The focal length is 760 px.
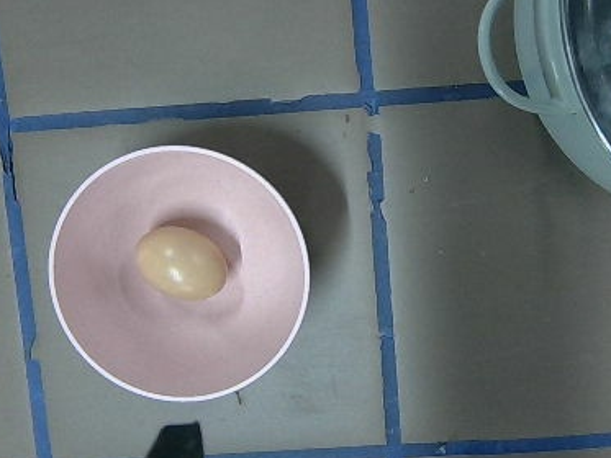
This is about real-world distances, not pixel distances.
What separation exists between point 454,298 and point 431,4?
7.45 inches

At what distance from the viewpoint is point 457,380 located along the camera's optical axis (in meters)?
0.504

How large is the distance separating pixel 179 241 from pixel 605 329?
0.910 ft

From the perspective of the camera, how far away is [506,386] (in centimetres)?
50.1

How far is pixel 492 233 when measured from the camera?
0.482m

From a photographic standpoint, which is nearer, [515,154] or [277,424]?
[515,154]

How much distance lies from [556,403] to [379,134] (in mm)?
212

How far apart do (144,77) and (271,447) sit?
259mm

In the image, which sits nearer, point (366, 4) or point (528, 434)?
point (366, 4)

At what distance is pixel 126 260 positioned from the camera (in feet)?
1.629

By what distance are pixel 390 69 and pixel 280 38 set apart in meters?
0.072

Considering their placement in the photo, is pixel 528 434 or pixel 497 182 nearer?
pixel 497 182

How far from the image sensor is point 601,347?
48.8 centimetres

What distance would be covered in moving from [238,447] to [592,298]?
256 mm

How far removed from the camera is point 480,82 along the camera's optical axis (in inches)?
18.27

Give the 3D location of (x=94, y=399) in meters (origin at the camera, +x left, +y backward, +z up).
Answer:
(0.141, -0.536, -0.114)

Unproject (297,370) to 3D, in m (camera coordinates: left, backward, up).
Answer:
(0.005, -0.516, -0.094)

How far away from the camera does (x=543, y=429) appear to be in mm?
504

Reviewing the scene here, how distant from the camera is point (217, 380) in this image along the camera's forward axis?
46.0cm

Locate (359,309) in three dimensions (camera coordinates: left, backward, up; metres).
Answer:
(-0.036, -0.503, -0.053)

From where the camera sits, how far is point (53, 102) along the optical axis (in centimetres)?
49.8
